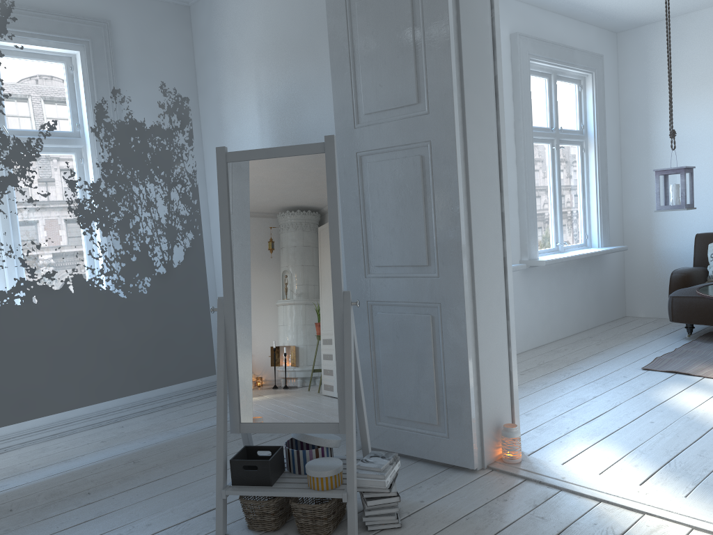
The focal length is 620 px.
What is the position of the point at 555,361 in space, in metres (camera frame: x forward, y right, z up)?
(4.66, 1.50, -0.63)

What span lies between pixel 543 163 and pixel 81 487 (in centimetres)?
429

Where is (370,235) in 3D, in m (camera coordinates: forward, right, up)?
(2.97, 0.07, 0.21)

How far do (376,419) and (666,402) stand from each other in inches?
68.7

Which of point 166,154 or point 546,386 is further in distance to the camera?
point 546,386

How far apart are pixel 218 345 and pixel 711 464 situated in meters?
2.16

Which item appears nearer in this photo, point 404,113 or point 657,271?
point 404,113

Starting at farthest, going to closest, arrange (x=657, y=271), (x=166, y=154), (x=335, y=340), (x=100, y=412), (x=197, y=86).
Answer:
(x=657, y=271)
(x=197, y=86)
(x=100, y=412)
(x=166, y=154)
(x=335, y=340)

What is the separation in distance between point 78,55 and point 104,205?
1117mm

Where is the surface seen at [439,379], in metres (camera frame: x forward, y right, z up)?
(2.83, 0.38, -0.46)

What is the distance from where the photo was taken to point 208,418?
3.88 m

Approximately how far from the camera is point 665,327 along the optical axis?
5635mm

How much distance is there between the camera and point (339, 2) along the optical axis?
2.92m

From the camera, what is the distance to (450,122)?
103 inches

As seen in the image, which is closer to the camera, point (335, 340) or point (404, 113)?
point (335, 340)

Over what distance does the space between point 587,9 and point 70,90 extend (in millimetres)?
4158

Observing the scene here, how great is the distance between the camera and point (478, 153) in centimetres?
273

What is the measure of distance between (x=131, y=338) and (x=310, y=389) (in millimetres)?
1578

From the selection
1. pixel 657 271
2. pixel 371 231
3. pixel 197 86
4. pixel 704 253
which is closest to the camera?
pixel 371 231

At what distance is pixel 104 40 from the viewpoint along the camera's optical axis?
12.7 feet

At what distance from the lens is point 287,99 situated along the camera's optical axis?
359 cm

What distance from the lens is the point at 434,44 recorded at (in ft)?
8.63

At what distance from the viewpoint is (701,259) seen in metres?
5.47
